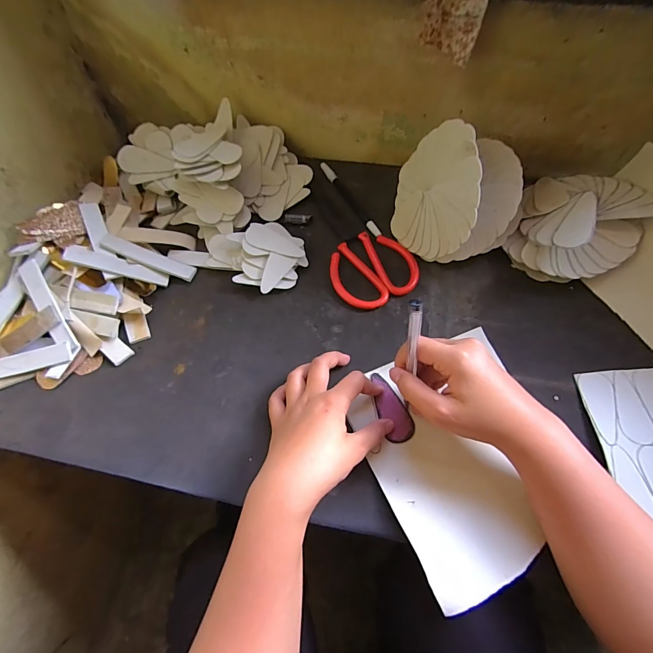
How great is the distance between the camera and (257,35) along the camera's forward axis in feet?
1.273

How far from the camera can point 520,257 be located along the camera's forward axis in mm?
395

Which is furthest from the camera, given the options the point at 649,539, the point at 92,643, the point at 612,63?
the point at 92,643

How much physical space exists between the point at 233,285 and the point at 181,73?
280 mm

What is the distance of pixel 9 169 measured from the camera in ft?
1.269

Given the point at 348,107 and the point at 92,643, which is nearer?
the point at 348,107

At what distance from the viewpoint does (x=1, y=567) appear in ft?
1.469

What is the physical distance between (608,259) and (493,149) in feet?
0.566

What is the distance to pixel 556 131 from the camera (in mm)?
417

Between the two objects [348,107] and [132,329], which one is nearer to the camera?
[132,329]

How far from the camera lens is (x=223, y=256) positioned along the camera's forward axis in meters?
0.423

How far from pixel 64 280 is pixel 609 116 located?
0.632m

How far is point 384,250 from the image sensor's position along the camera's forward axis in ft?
1.410

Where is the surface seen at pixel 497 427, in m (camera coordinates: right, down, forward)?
(0.127, 0.075, 0.262)

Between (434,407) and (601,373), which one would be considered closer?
(434,407)

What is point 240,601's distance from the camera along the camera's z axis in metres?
0.237

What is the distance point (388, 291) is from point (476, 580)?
0.275 metres

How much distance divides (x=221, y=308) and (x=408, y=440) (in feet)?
0.807

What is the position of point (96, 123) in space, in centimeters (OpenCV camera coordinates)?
(-31.9, -28.3, 49.0)

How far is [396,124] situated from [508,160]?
6.00 inches

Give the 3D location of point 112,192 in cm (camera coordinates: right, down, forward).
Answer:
(-27.1, -17.0, 44.7)

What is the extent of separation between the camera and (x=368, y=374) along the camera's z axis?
1.200 feet

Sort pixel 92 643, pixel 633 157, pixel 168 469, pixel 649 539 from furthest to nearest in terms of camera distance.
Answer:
pixel 92 643
pixel 633 157
pixel 168 469
pixel 649 539
